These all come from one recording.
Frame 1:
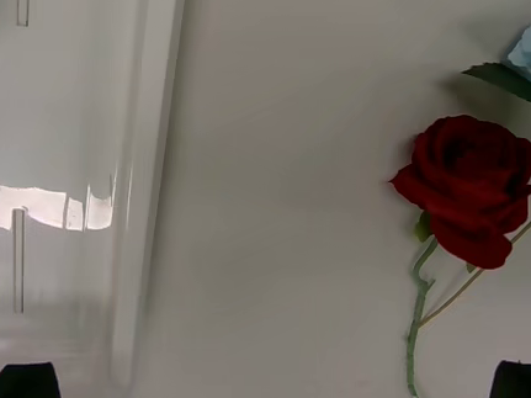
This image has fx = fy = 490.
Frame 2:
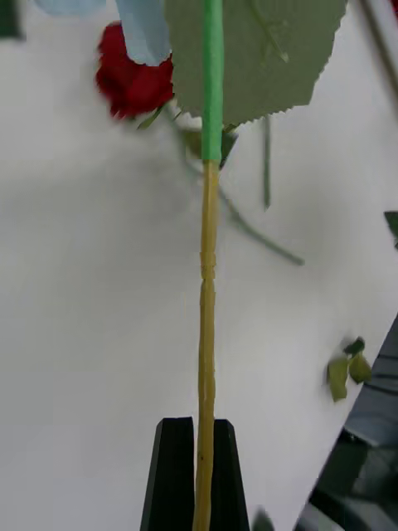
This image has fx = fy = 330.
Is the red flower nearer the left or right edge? left
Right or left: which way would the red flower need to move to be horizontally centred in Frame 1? left
